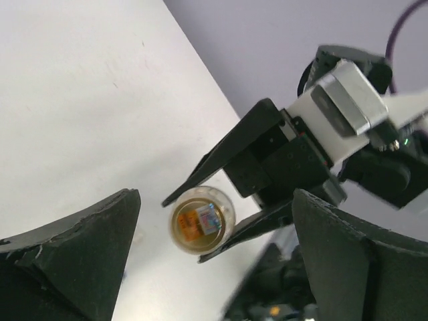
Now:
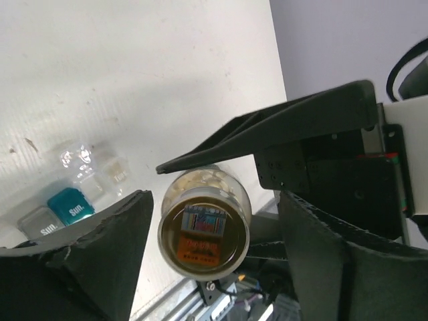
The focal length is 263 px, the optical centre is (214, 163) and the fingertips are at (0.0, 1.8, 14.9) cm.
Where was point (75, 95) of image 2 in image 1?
[88, 187]
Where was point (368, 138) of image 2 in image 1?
[286, 131]
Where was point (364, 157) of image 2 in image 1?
[288, 143]
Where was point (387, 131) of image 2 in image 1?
[294, 122]
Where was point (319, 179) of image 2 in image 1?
[272, 170]
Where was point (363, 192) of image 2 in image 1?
[298, 163]
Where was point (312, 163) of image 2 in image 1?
[263, 162]
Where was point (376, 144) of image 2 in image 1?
[291, 133]
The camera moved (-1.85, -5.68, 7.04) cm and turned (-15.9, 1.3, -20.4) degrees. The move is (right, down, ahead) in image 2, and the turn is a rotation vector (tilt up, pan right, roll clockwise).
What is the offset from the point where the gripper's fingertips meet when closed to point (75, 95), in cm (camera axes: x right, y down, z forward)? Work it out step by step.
In image 1: (88, 187)
Lens distortion: small
Corrected for the turn = (88, 187) rotated by (15.9, -1.3, 20.4) degrees = (89, 65)
Shift in y = 65 - 95 = -30 px
Pixels from centre = 65 - 163 = -98 px
Depth = (focal length · move down - pixels from centre · move ahead) / shift = (263 · (-5.68) - (-98) · 7.04) / (-30) = (-1493.84 - (-689.92)) / (-30) = -803.92 / (-30) = 26.8 cm
Right of the camera ≈ -14.4 cm
Down from the camera ≈ -6.9 cm
Offset = (right, down, depth) - fingertips = (-14.4, -6.9, 26.8) - (0.0, 1.8, 14.9) = (-14.4, -8.7, 11.9) cm
Between the fingers? no
